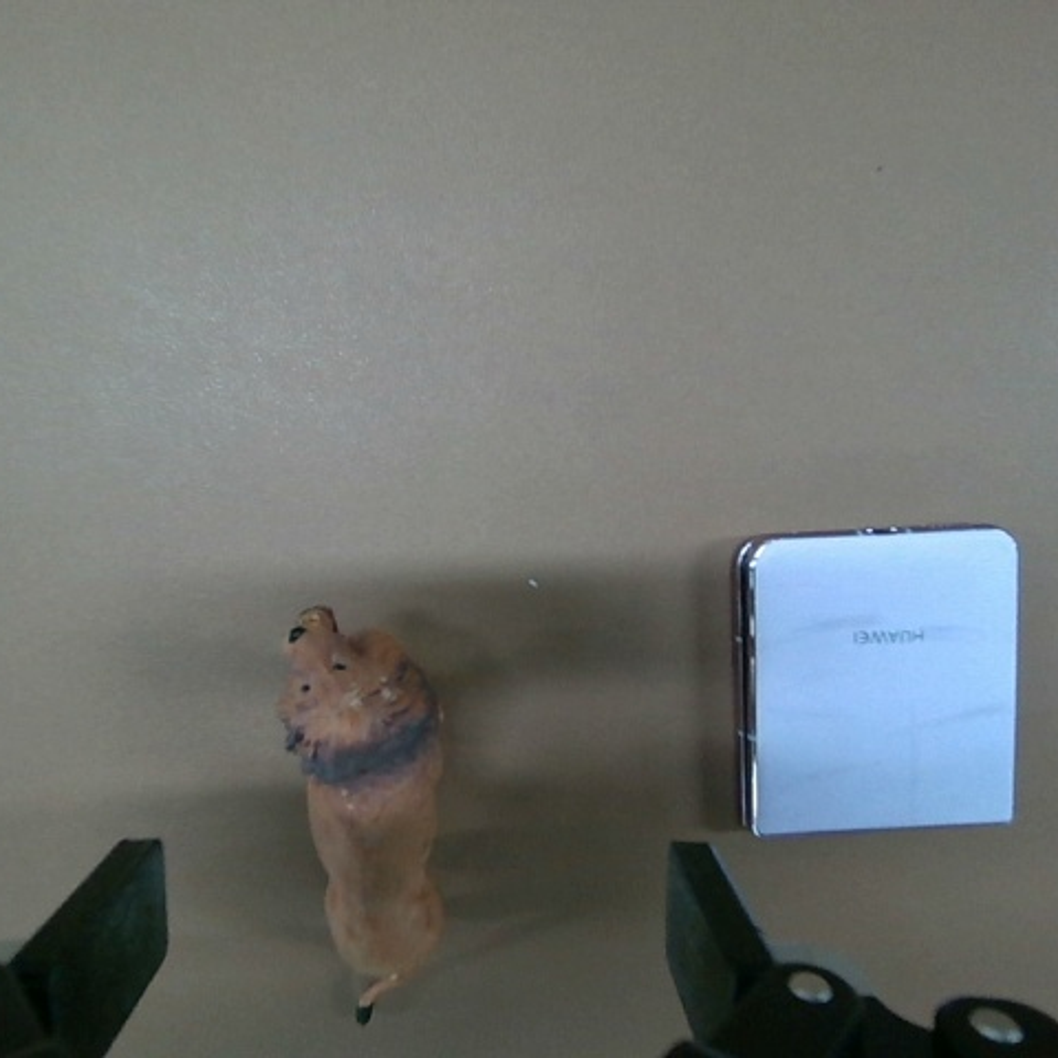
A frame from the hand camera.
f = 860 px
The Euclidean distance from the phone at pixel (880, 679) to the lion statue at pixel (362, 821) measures 14.8cm.
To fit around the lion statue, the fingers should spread 3.0cm.
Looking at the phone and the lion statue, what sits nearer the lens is the lion statue.
